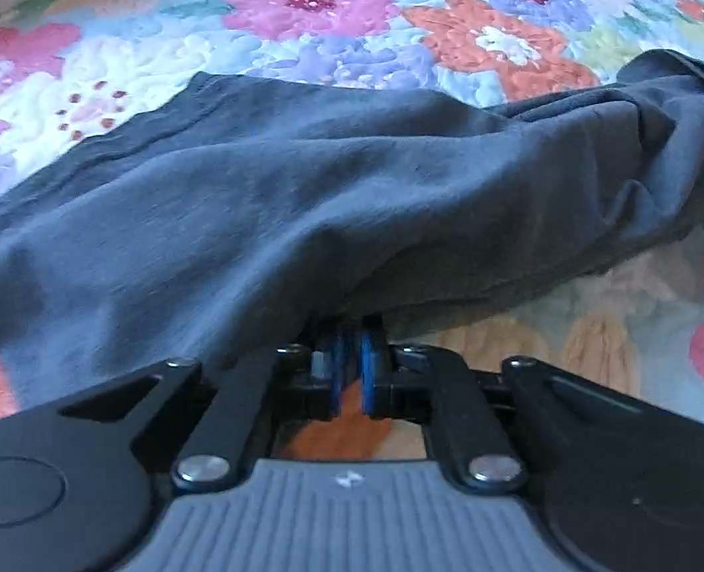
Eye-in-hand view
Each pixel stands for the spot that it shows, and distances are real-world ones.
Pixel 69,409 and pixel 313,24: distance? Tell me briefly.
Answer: Best guess: 0.358 m.
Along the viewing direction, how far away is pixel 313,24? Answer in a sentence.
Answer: The camera is 0.351 m from pixel 313,24.
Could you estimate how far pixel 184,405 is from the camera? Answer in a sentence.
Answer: It's about 0.086 m away.
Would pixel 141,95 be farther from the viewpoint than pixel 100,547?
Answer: Yes.
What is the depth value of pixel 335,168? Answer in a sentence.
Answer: It's about 0.187 m away.
